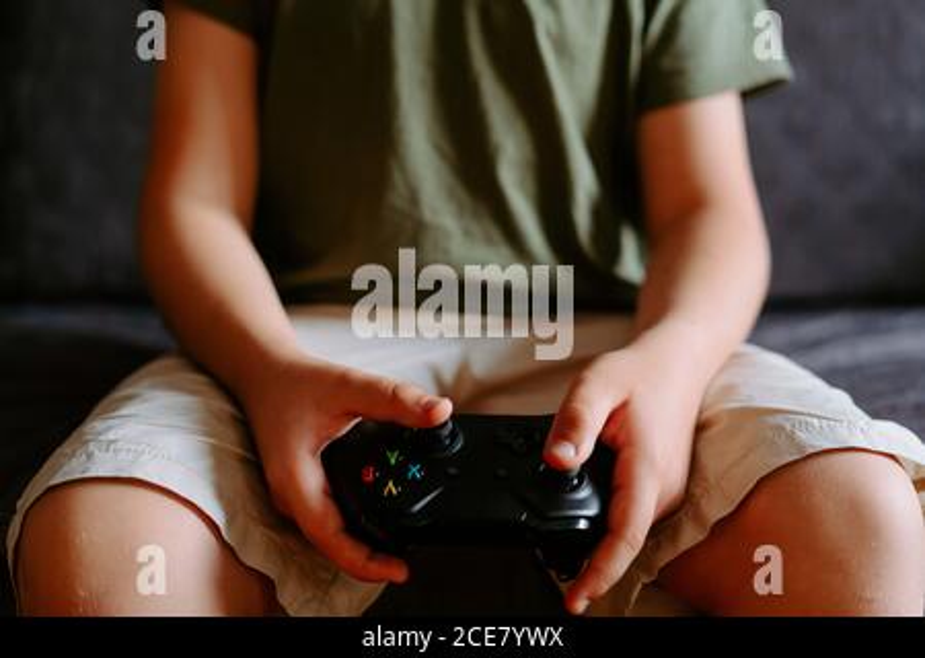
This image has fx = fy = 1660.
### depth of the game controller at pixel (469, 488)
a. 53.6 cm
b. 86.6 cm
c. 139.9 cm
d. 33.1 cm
b.

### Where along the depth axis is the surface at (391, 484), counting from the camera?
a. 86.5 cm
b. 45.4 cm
a.

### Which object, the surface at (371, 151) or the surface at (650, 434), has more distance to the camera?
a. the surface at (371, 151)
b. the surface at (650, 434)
a.

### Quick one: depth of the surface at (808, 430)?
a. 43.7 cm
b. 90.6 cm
b.

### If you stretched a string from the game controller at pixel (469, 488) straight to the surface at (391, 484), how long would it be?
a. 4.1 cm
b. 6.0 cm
a.

